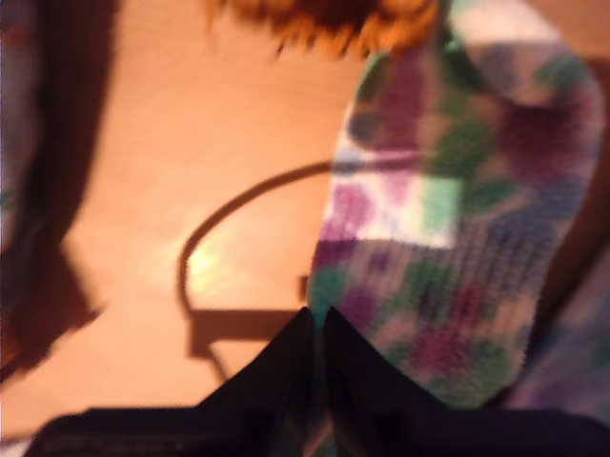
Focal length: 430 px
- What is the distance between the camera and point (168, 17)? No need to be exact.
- 0.15 m
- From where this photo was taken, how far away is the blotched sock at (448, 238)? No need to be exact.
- 0.14 m
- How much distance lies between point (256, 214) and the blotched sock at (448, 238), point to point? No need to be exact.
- 0.06 m
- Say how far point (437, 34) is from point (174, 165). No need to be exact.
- 0.10 m
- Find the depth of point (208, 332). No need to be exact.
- 0.16 m
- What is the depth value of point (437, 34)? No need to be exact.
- 0.13 m
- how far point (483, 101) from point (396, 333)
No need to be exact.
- 0.08 m
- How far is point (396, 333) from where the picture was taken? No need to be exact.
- 0.14 m
